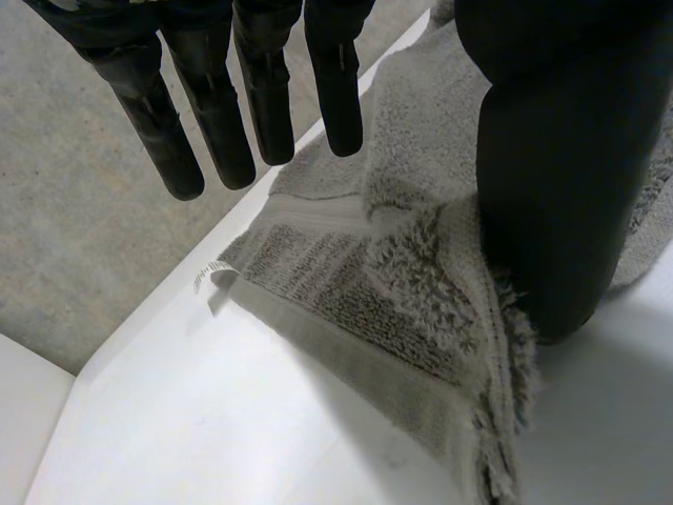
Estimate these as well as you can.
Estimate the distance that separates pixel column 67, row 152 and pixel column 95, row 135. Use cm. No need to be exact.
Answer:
4 centimetres
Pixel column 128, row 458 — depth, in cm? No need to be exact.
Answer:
27 centimetres
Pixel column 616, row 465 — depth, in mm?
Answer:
103 millimetres
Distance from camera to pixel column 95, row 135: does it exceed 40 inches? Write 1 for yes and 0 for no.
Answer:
0
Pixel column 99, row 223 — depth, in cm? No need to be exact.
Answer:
59 centimetres
